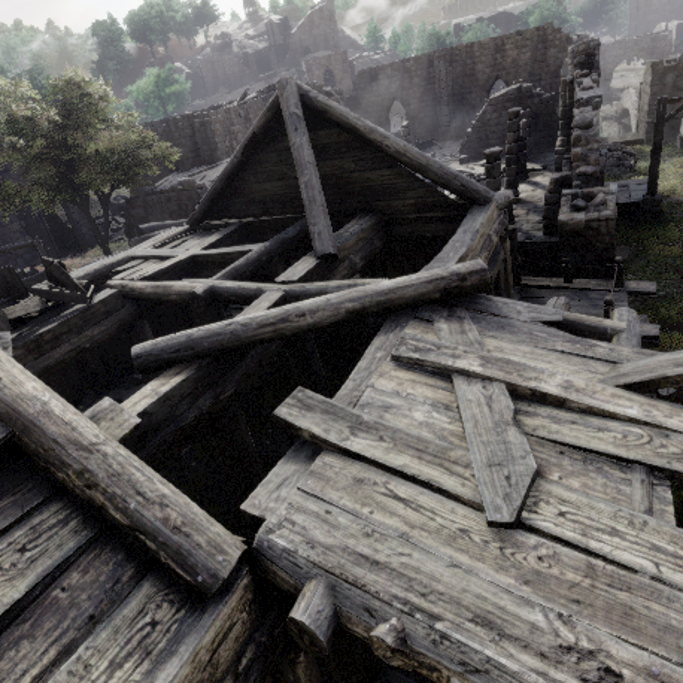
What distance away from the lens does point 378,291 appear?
6.33m

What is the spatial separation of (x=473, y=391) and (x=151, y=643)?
3.44 metres

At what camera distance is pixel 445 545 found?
3.61 meters

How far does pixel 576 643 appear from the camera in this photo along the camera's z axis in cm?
314

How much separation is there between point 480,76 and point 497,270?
35.1 metres

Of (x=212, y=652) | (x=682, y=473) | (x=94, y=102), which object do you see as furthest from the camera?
(x=94, y=102)

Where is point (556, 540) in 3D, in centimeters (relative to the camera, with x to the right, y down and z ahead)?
(152, 141, 370)

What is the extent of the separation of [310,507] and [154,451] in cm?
259

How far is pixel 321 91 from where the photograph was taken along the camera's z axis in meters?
33.6

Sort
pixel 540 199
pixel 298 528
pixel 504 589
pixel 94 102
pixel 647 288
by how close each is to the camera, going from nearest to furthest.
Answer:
1. pixel 504 589
2. pixel 298 528
3. pixel 647 288
4. pixel 94 102
5. pixel 540 199

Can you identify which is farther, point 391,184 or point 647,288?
point 647,288

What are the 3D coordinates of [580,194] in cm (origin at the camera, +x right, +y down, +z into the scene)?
(687, -432, 1452)

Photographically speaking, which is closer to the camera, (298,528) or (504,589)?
(504,589)

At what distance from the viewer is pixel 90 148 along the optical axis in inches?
680

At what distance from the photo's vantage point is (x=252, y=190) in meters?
12.6

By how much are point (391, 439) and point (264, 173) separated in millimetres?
9786

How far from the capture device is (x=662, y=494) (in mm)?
4085

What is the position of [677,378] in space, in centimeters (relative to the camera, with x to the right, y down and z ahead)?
(315, 33, 494)

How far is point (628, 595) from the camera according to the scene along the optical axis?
3.38 m

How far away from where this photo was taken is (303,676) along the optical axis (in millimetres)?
3931

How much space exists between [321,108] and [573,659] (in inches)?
412

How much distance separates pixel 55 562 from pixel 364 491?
7.44 feet

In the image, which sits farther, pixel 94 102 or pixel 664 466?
pixel 94 102
